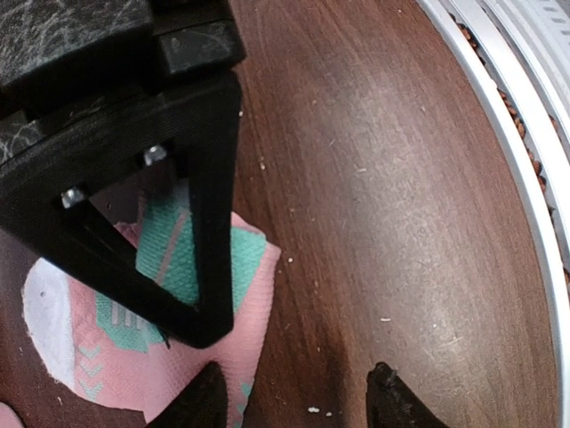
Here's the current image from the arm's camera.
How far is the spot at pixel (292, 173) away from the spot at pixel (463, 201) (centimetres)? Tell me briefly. About 7.9 cm apart.
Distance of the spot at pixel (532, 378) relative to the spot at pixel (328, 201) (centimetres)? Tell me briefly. About 14.0 cm apart.
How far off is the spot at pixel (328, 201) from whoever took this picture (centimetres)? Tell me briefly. I'd estimate 12.8 cm.
